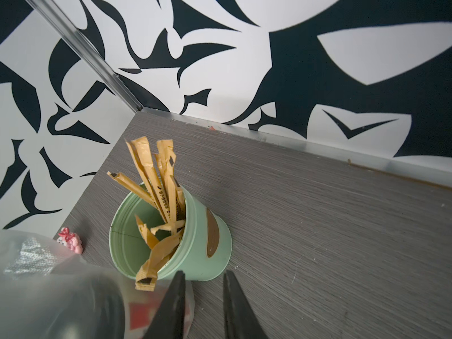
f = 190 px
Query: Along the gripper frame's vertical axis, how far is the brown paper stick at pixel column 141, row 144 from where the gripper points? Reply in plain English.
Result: To line the gripper up with the brown paper stick at pixel column 141, row 144 in its own frame, it must move 2.8 centimeters up.
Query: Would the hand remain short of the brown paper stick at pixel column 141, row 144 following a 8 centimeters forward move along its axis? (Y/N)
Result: Y.
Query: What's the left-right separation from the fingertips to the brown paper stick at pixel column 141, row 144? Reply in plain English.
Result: The side offset from the fingertips to the brown paper stick at pixel column 141, row 144 works out to 6.5 centimeters to the left.
